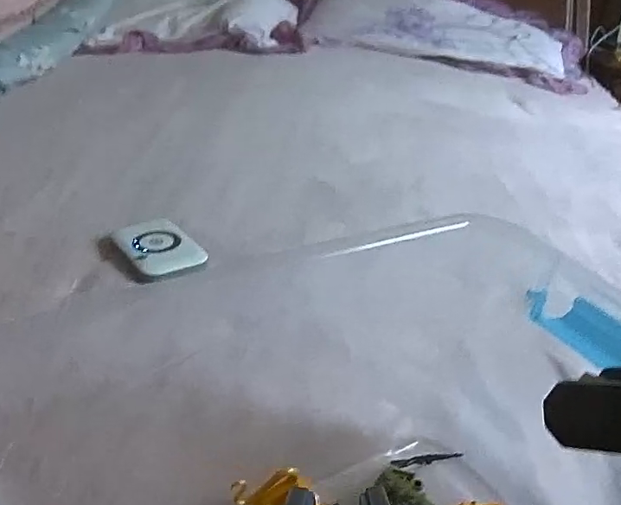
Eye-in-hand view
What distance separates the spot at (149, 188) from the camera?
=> About 70.5 centimetres.
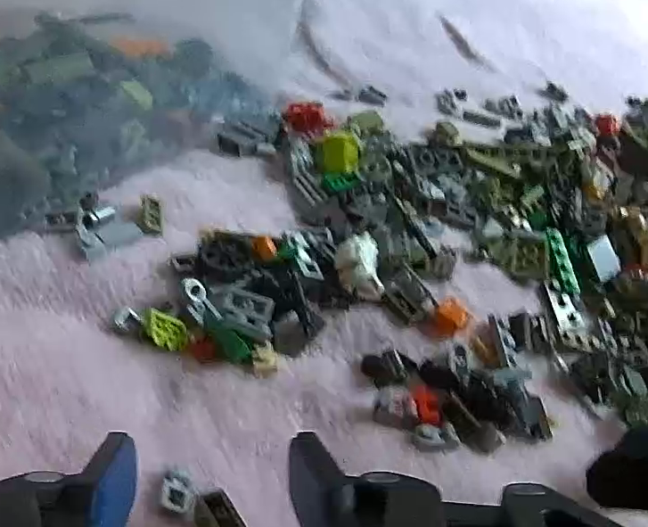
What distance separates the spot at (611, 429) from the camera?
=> About 23.3 centimetres.
